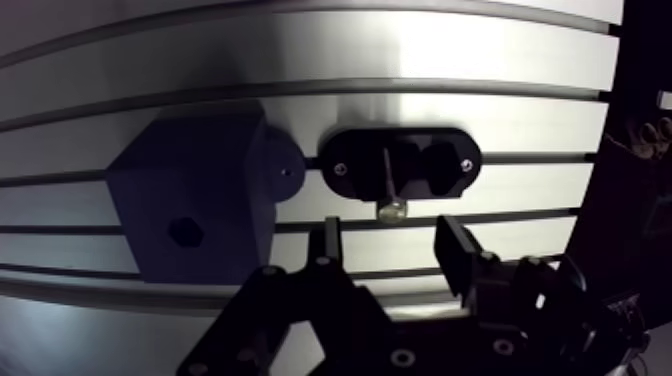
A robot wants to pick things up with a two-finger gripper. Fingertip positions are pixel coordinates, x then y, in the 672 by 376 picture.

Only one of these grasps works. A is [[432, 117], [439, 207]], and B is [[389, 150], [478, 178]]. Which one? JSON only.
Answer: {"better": "A", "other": "finger_hits_object"}

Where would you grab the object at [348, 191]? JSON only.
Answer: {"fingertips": [[428, 122], [431, 222]]}

